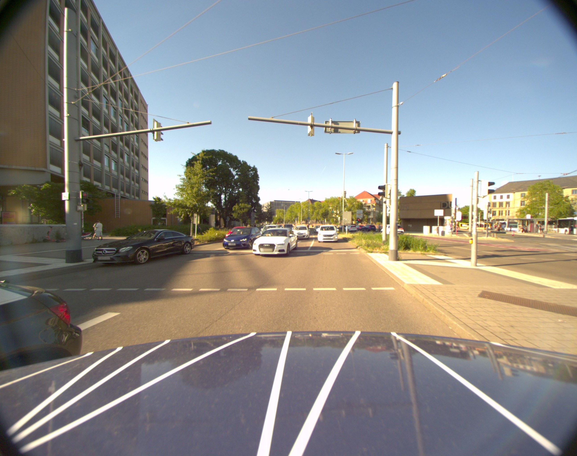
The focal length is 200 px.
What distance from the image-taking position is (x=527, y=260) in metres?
9.55

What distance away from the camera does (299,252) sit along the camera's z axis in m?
12.1

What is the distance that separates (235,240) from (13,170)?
99.3 feet

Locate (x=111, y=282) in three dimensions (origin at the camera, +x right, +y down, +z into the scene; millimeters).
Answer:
(-5505, 1612, 6277)

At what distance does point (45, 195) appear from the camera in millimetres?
22233

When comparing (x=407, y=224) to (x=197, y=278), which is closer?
(x=197, y=278)

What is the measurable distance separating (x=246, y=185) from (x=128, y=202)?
82.5 feet

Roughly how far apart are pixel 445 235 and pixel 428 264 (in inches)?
921

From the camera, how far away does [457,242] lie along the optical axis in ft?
62.0

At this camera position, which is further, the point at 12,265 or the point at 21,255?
the point at 21,255

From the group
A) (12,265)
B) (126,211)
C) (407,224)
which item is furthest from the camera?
(407,224)

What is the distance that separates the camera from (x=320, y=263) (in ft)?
28.7

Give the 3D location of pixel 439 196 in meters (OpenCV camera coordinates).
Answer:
(29.87, -6.62, 40.31)

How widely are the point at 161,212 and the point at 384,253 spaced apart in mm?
27518

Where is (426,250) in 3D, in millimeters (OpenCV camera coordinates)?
(8138, 1193, 12033)

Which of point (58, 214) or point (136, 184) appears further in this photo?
point (136, 184)

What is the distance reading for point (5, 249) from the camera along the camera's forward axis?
12145 mm

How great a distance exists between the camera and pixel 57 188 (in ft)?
74.4

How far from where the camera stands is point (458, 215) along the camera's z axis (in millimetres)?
30033

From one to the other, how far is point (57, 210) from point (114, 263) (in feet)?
82.5

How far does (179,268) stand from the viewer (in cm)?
817

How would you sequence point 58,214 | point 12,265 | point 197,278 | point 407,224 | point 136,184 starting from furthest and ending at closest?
point 136,184, point 407,224, point 58,214, point 12,265, point 197,278

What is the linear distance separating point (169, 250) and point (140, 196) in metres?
58.5
